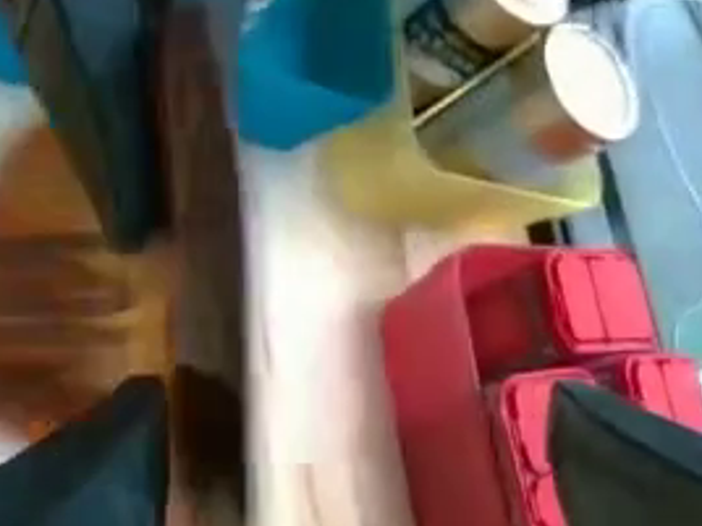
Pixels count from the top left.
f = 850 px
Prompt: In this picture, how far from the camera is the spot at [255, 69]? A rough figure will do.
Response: 34cm.

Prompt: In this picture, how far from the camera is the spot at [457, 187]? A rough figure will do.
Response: 39cm.

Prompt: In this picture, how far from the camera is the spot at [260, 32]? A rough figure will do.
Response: 43cm.

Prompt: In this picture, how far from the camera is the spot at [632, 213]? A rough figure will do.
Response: 219cm.

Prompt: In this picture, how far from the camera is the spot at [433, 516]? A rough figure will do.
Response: 37cm.

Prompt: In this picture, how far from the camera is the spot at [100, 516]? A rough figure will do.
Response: 7cm.

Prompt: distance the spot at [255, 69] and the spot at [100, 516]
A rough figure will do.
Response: 28cm.

